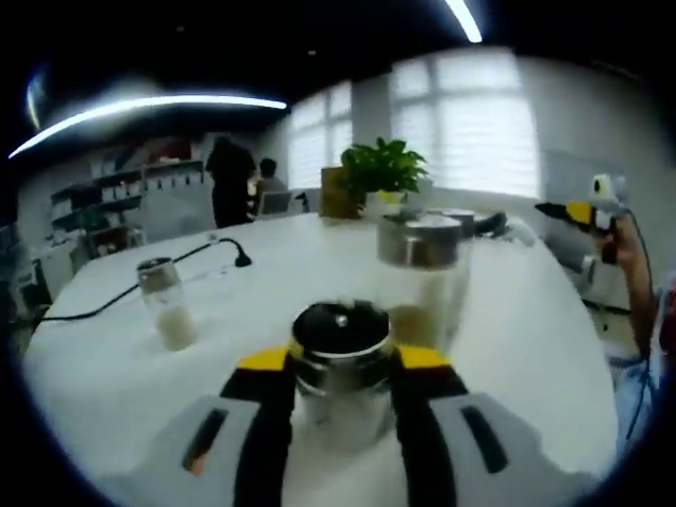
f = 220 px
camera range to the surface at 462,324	213 millimetres.
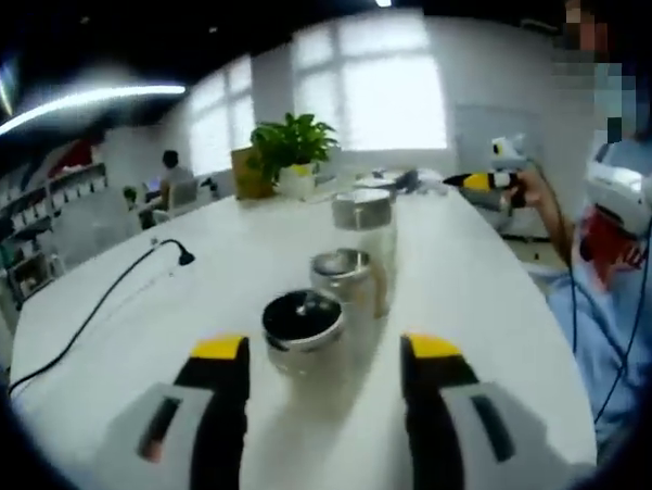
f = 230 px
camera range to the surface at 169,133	3474 millimetres.
